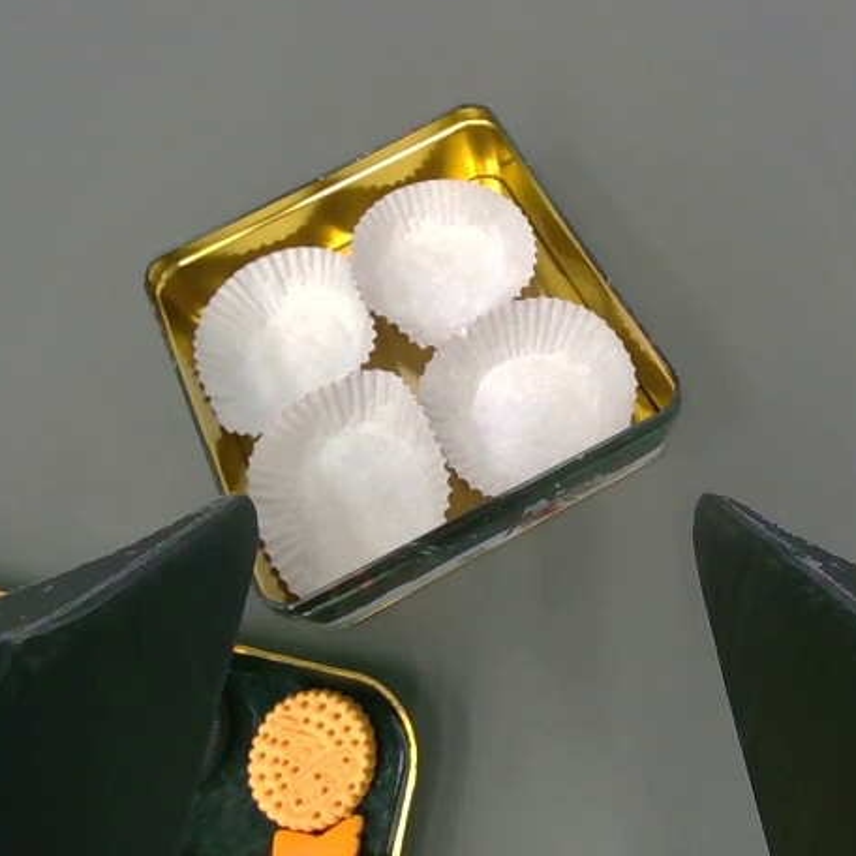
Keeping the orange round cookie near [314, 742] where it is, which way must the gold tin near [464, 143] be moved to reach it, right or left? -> left
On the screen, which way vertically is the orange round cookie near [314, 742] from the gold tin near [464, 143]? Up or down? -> down
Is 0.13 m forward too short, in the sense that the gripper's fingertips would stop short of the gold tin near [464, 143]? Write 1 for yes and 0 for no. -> 1
